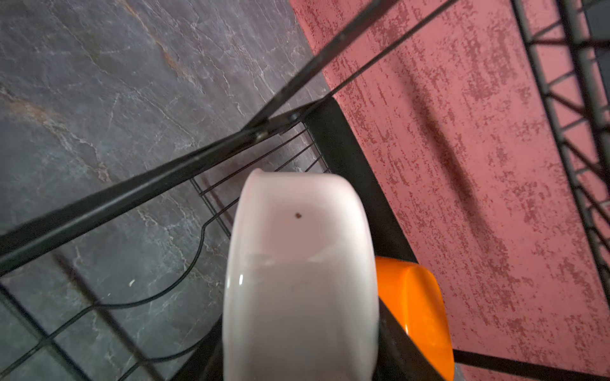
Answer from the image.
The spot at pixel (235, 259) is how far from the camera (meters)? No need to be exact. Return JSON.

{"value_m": 0.07}

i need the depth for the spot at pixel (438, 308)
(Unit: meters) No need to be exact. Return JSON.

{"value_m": 0.19}

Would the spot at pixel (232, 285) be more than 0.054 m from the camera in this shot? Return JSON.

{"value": true}

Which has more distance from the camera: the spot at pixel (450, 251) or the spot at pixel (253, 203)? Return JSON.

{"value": "spot at pixel (450, 251)"}

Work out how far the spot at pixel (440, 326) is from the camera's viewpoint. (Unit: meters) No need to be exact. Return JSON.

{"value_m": 0.18}

